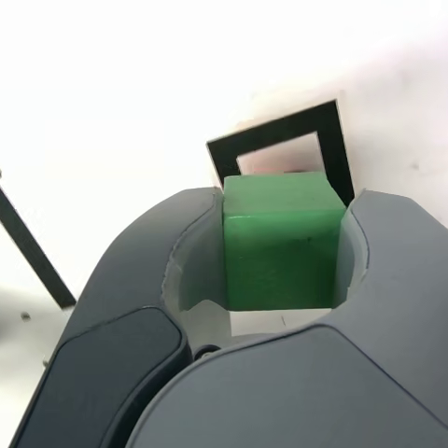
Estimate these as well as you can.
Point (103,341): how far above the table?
0.218 m
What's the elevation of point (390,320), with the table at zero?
0.219 m
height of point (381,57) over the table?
0.000 m
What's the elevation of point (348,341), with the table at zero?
0.223 m
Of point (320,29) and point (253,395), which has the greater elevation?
point (253,395)
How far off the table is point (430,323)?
0.220 m
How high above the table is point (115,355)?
0.221 m
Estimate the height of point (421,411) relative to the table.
0.235 m
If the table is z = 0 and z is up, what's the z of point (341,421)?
0.236 m
